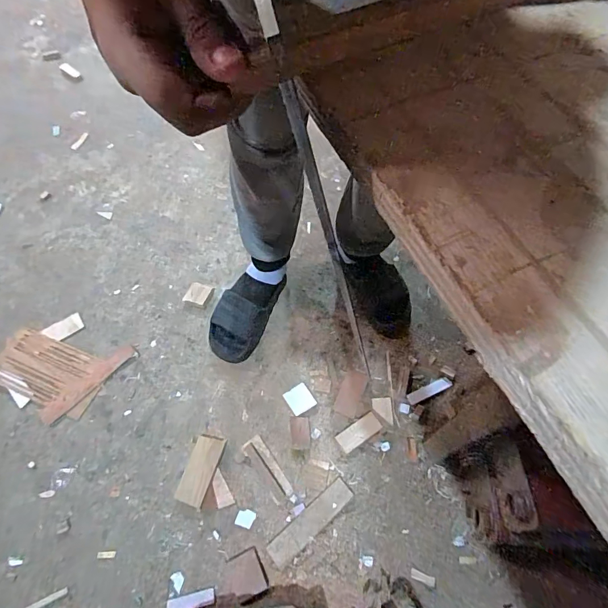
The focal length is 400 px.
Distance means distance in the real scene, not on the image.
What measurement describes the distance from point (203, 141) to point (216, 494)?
962 mm

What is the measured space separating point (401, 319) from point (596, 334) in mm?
809

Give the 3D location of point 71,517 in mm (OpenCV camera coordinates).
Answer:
(-432, 397, 742)

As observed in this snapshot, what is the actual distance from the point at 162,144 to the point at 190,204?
259 mm

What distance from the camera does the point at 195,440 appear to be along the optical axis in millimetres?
803

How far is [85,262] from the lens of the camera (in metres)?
1.007

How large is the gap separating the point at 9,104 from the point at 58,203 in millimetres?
502

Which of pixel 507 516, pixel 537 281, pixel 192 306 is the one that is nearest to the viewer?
pixel 537 281

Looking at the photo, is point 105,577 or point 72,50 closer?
point 105,577

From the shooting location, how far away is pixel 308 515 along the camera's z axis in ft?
2.394

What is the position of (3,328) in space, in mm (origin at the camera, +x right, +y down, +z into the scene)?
(-705, 57, 937)

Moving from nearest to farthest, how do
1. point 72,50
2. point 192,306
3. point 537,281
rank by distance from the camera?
point 537,281
point 192,306
point 72,50

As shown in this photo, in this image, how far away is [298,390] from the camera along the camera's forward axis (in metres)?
0.841

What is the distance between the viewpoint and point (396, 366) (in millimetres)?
884

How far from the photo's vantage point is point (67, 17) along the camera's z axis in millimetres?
1537

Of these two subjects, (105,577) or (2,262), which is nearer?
(105,577)

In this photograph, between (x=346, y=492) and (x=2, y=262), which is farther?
(x=2, y=262)

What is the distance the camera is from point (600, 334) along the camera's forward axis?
137mm

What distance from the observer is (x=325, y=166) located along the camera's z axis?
1.164 m

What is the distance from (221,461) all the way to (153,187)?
0.761 m

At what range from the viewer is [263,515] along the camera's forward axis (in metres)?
0.742

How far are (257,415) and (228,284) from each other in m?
0.320

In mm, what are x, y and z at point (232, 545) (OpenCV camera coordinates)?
(-130, 435, 721)
